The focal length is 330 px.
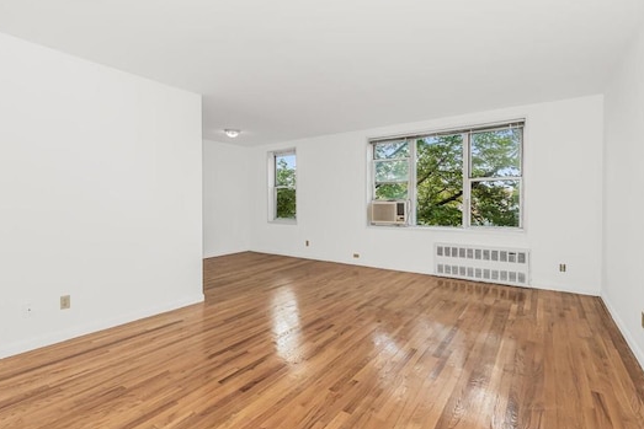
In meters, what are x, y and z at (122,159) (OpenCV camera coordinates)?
(-1.95, -0.54, 3.07)

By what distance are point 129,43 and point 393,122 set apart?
13.0ft

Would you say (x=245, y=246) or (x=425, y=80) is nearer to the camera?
(x=425, y=80)

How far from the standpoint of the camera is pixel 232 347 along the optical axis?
8.65 ft

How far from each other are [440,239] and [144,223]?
416 centimetres

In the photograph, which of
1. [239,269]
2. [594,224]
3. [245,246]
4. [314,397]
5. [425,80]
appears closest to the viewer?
[314,397]

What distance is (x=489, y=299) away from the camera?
4123mm

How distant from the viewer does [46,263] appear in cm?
257

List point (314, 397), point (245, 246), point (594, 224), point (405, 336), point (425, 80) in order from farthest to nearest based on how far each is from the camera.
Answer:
1. point (245, 246)
2. point (594, 224)
3. point (425, 80)
4. point (405, 336)
5. point (314, 397)

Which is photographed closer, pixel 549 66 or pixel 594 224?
pixel 549 66

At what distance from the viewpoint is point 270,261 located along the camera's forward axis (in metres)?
6.42

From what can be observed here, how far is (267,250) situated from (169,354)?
16.0ft

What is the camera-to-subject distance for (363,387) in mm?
2129

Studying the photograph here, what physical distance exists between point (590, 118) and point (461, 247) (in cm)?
221

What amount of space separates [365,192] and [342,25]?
381cm

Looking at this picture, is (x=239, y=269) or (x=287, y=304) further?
(x=239, y=269)

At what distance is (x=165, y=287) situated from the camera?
3485 mm

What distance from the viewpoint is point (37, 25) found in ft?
7.21

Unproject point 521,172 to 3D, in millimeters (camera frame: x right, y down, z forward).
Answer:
(2734, -584, 4793)

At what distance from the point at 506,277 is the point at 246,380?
3994 mm

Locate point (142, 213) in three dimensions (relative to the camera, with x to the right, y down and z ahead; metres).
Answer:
(-1.85, -0.01, 3.25)

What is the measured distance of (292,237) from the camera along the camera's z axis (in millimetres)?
6995

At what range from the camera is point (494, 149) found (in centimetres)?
496
